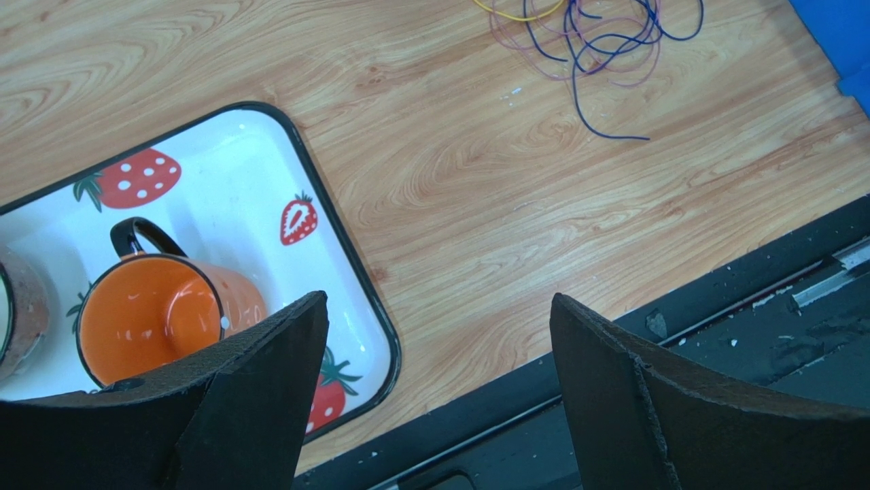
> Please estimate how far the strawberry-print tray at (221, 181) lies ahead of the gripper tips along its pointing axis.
~190 millimetres
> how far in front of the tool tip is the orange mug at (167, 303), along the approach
~99 millimetres
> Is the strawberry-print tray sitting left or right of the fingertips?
Left
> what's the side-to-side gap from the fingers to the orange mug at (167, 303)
Left: 209 millimetres
